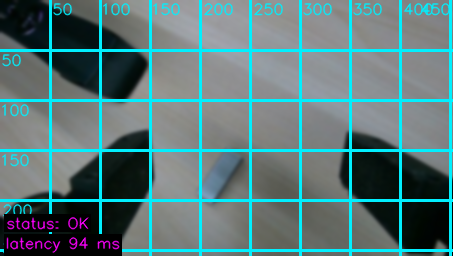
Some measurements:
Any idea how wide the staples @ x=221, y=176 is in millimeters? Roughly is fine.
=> 13 millimetres
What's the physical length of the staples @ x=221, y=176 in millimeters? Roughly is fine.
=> 33 millimetres
